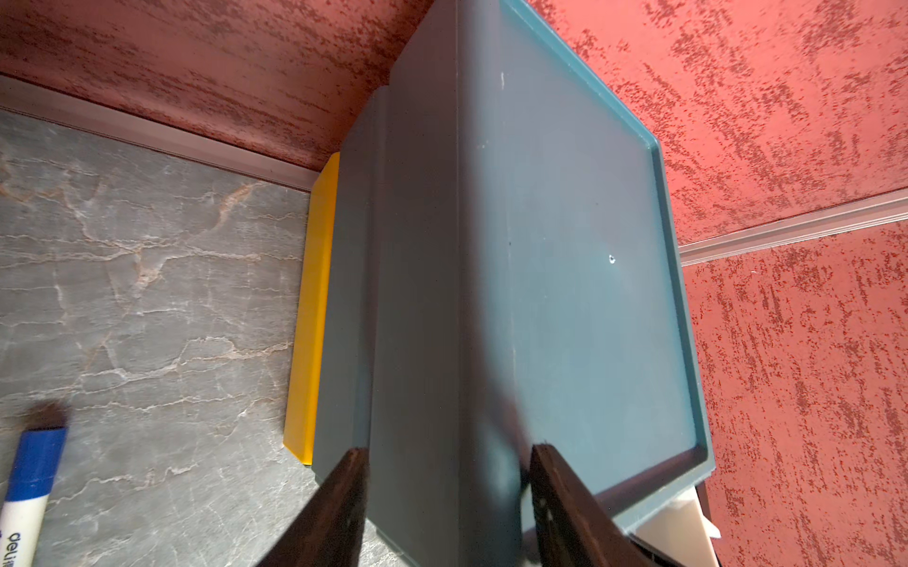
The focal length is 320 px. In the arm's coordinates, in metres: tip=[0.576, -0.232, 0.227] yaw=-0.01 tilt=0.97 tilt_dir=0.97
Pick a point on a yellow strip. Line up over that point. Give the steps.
Yellow strip: pixel (298, 424)
Where the gripper would land: (450, 461)
Offset right in the image ≈ -0.003 m
Offset up in the image ≈ -0.003 m
Image right, in the arm's axes = (cos(yaw), sin(yaw)) = (cos(-0.01), sin(-0.01)) = (1.000, -0.010)
Image up, in the arm's axes = (-sin(yaw), cos(yaw)) = (0.010, 1.000)
Move = offset right · image right + offset up · image up = -0.003 · (1.000, -0.010) + (-0.003) · (0.010, 1.000) = (-0.003, -0.003) m
Goal = tip + move = (0.576, -0.232) + (-0.003, -0.003) = (0.573, -0.235) m
Distance to move = √((-0.003)² + (-0.003)²) = 0.004 m
Lined up to begin with (within 0.02 m)? 0.004 < 0.02, so yes
